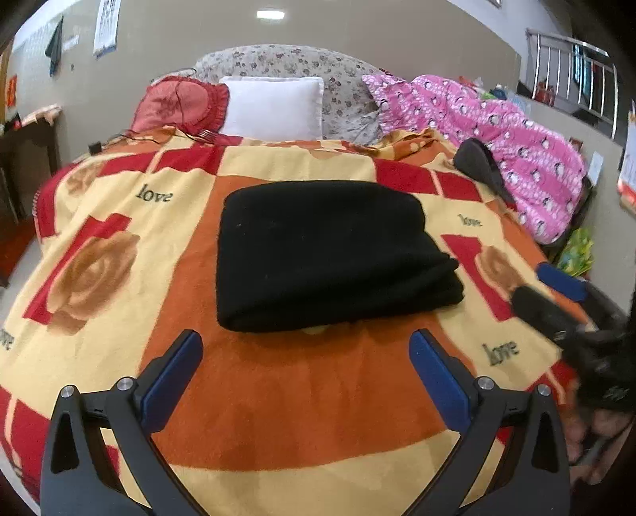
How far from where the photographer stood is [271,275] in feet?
0.483

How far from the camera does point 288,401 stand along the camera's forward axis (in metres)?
0.130

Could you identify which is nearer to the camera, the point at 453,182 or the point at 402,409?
the point at 402,409

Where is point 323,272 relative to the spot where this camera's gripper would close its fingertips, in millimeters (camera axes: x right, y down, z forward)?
(11, -27, 19)

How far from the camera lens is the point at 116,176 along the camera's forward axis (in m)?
0.282

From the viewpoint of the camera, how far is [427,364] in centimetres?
8.7

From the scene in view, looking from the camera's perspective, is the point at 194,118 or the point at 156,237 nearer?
the point at 156,237

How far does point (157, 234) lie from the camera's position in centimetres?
23.5

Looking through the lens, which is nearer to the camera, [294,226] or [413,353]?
[413,353]

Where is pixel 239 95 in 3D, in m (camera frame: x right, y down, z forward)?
(-0.239, -0.592, 0.717)

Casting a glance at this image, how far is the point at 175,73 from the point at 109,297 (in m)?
1.088

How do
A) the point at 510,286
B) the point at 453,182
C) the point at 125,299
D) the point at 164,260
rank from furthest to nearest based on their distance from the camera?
the point at 453,182, the point at 510,286, the point at 164,260, the point at 125,299

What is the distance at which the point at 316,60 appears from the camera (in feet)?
2.568

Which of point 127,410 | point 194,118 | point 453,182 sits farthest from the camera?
point 194,118

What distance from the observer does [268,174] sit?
13.15 inches

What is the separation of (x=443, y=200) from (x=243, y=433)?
1.416 ft

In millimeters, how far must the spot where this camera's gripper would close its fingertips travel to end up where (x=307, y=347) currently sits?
40

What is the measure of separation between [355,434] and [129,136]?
101.0 cm

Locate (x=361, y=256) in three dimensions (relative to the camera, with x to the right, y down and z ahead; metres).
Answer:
(0.039, -0.002, 0.168)

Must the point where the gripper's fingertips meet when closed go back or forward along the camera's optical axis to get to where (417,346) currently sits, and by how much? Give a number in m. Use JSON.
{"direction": "back", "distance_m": 0.030}

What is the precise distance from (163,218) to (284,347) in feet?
0.686

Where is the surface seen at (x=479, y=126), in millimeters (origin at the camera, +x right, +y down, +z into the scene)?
(757, -580, 746)

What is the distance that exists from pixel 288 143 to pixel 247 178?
1.312 ft

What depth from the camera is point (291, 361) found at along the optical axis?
151 millimetres

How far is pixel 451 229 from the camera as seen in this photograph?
32.5 centimetres

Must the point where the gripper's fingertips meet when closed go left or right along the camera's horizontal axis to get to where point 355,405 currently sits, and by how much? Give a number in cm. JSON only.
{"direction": "right", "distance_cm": 3.2}

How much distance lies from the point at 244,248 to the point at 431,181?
376 millimetres
